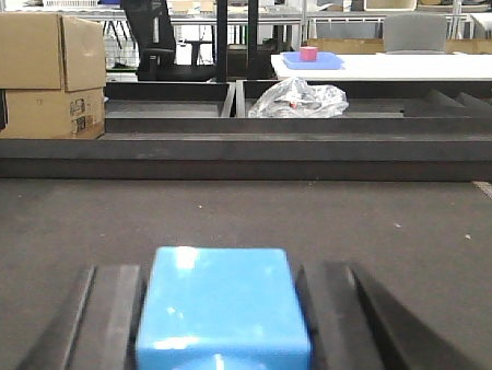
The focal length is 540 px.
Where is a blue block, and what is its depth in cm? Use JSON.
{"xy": [221, 299], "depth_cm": 9.4}
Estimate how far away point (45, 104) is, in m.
0.945
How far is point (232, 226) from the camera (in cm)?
78.2
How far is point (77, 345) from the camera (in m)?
0.085
